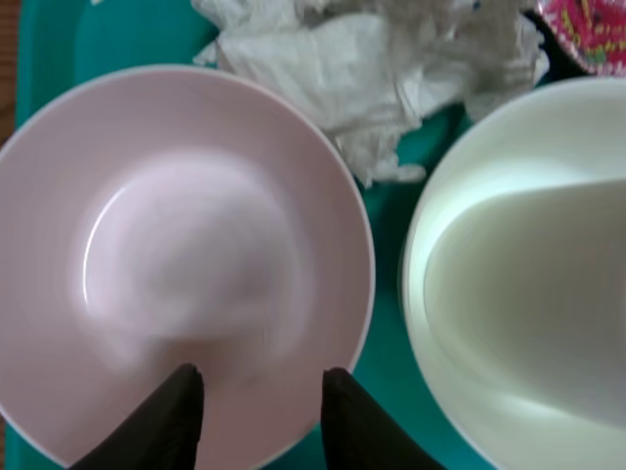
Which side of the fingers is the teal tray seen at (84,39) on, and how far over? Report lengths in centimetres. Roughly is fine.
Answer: 7 to the left
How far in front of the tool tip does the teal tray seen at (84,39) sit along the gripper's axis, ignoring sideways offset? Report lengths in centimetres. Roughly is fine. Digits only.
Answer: 12
